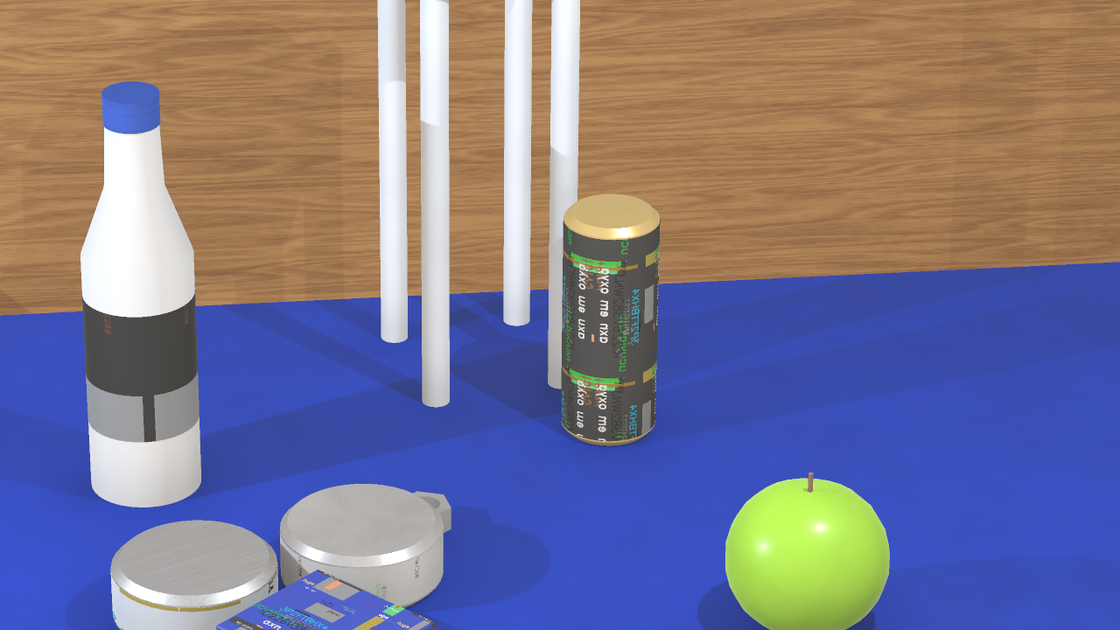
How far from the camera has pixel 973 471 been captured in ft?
7.20

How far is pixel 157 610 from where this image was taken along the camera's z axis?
2.00 metres

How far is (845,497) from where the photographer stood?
2011 millimetres

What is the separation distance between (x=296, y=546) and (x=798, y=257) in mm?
642

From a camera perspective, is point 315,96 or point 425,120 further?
point 315,96

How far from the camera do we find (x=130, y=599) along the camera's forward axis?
200.5 centimetres

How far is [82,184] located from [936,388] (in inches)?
22.76

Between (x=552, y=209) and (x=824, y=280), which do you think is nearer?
(x=552, y=209)

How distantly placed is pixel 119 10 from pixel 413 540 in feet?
1.80

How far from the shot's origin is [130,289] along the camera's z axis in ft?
6.85

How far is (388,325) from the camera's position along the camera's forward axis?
232.1cm

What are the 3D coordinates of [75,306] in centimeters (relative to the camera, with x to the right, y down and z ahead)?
(-31.0, -0.5, 254.4)

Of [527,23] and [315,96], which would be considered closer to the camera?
[527,23]

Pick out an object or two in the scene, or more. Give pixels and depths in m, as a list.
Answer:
- can (610, 318): 2.175 m

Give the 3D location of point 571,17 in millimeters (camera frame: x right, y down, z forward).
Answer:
(6, -163, 2174)

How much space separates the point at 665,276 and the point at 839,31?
0.655ft

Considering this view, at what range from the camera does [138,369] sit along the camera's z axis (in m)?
2.11

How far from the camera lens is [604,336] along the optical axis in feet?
7.15
